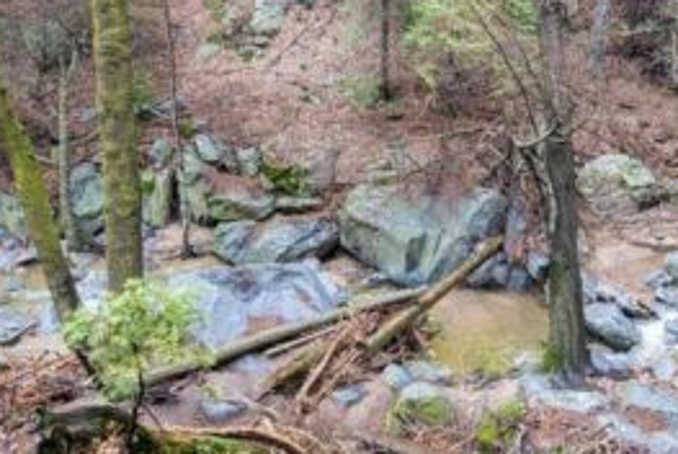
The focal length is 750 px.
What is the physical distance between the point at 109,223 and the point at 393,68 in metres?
8.37

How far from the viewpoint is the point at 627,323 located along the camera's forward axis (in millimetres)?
8424

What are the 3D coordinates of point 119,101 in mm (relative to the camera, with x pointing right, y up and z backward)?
(-1428, 857, -5084)

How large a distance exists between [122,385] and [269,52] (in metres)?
11.8

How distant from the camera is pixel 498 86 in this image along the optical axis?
1084cm

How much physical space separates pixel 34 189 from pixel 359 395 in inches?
112

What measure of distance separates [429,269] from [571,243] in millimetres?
4059

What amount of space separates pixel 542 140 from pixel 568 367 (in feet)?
7.11

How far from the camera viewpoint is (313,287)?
8.12 metres

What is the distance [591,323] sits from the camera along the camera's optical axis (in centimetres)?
840

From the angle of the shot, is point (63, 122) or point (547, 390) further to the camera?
point (63, 122)

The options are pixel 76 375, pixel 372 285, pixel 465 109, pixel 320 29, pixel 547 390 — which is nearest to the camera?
pixel 76 375

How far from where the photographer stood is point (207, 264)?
11262 millimetres

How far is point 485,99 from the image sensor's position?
12.0 metres

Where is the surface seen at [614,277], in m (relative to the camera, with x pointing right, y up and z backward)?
(3.77, -0.65, -10.02)

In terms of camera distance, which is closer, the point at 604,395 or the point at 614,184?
the point at 604,395

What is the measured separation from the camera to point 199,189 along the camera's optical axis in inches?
482

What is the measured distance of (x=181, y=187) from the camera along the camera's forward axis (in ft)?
39.6

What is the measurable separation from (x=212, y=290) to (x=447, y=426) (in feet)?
11.7

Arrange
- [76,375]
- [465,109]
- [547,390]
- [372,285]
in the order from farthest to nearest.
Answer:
[465,109], [372,285], [547,390], [76,375]

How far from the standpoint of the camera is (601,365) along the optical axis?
7491 mm

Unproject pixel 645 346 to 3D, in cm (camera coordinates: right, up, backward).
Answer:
(338, -128, -816)

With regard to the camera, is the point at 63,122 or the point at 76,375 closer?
the point at 76,375
